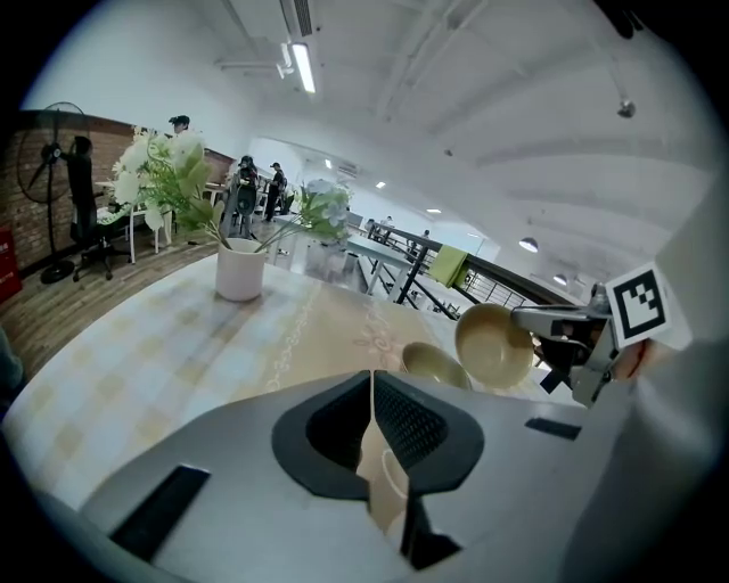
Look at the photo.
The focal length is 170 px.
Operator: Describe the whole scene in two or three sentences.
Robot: A wide-angle view shows a table covered with a pale checked cloth, with a white vase of artificial-looking flowers on it, inside a large room with a white ceiling. On the right, a gripper with a black-and-white marker holds a bowl near another bowl, while a dark two-fingered gripper fills the foreground. In the background there are a few people, a standing fan, an office chair and a railing with a green cloth over it.
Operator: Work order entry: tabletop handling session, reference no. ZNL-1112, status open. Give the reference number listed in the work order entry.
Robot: The reference number is ZNL-1112.
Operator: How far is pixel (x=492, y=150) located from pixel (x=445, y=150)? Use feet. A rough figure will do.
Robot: 3 ft.
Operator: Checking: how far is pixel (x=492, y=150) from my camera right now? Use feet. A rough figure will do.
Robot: 7 ft.
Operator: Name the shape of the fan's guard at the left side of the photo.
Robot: Round, like a circle.
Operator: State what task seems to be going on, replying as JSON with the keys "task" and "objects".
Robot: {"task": "handling bowls at a table with grippers", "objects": ["bowl", "bowl"]}
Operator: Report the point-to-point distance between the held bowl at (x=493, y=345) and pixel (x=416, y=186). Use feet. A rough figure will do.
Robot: 13 ft.
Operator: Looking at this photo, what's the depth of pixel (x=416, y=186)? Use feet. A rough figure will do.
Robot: 11 ft.
